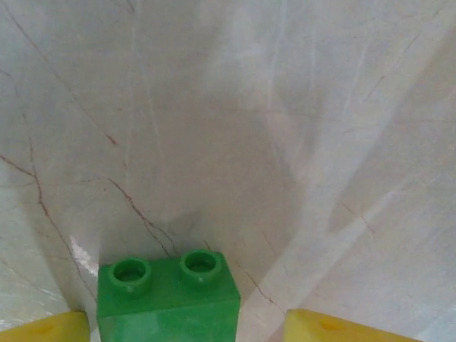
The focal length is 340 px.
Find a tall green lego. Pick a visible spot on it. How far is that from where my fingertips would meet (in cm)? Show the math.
Where the fingertips would meet: at (184, 327), depth ~ 9.3 cm
Tall green lego: at (168, 310), depth ~ 7.2 cm
Ahead = object depth - fingertip depth = 7.2 - 9.3 = -2.1 cm
Right of the fingertips ~ -0.4 cm
Down from the fingertips ~ -1.2 cm
Total distance = sqrt(ahead**2 + right**2 + down**2) = sqrt((-2.1)**2 + (-0.4)**2 + (-1.2)**2) = 2.5 cm
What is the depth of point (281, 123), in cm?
7.1
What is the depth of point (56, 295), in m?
0.09
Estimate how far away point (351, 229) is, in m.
0.09
